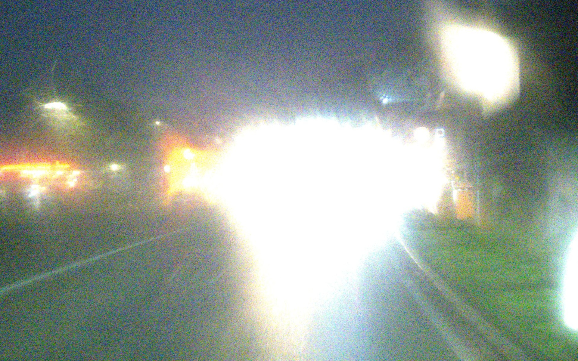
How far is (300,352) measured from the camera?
326 inches

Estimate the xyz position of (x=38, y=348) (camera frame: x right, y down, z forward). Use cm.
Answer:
(-198, 137, 825)

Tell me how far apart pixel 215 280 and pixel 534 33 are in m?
10.4

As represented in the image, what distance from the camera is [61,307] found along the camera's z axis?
1030 cm

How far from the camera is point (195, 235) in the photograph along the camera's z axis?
21170mm

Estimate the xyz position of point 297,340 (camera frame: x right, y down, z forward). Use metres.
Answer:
(0.09, 1.39, 8.80)

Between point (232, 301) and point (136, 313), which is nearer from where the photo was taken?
point (136, 313)

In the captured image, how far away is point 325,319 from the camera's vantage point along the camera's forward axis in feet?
32.6

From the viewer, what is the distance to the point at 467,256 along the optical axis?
49.0 ft

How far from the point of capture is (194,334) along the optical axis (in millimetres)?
8984

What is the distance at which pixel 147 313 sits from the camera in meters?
10.2

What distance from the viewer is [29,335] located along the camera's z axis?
8877mm

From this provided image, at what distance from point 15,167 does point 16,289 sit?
16.4 meters

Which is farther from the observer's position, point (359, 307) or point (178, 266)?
point (178, 266)

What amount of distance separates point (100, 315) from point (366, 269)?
18.5 feet

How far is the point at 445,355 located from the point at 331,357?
3.29 ft

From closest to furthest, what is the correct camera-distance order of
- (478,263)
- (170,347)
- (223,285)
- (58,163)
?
(170,347)
(223,285)
(478,263)
(58,163)

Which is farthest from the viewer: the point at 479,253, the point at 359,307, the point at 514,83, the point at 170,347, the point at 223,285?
the point at 514,83

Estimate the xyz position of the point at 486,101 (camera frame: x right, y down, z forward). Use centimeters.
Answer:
(405, -152, 2099)

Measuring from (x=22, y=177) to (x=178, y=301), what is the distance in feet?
57.9

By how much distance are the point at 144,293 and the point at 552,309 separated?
4.43 metres

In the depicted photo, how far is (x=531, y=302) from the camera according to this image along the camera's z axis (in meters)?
10.1

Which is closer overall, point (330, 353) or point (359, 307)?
point (330, 353)
